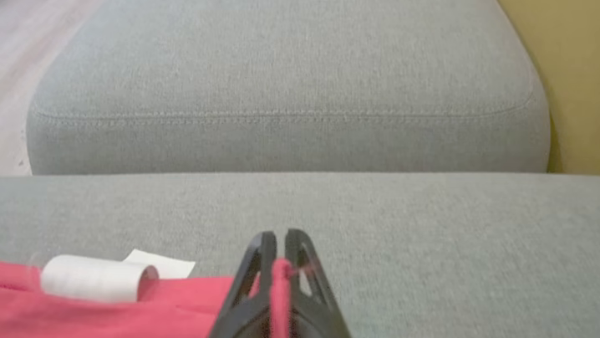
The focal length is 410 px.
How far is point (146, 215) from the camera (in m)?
0.260
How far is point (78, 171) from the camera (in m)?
0.427
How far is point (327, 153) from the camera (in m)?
0.384
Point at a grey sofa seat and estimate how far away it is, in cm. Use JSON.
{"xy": [297, 46], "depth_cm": 40.9}
